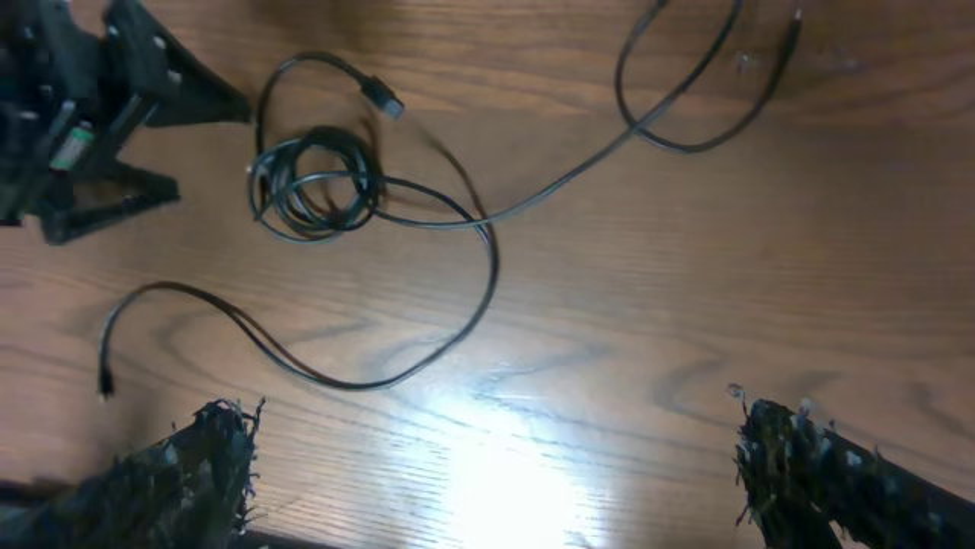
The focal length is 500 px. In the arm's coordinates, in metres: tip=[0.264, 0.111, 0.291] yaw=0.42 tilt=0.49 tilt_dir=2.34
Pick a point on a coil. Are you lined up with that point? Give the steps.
Coil: at (313, 182)
Going straight down, the gripper lands at: (552, 329)
Gap right in the image ≈ -0.206 m
Gap up in the image ≈ 0.122 m
Image right, in the arm's axes = (cos(yaw), sin(yaw)) = (cos(0.42), sin(0.42)) = (0.913, 0.408)
Image up, in the arm's axes = (-sin(yaw), cos(yaw)) = (-0.408, 0.913)
Move = gap right × image right + gap up × image up = -0.206 × (0.913, 0.408) + 0.122 × (-0.408, 0.913) = (-0.238, 0.027) m
Goal = tip + move = (0.264, 0.111) + (-0.238, 0.027) = (0.026, 0.138) m
Length of the move = √((-0.238)² + 0.027²) = 0.240 m
Lined up (within 0.02 m)? 0.240 ≥ 0.02, so no
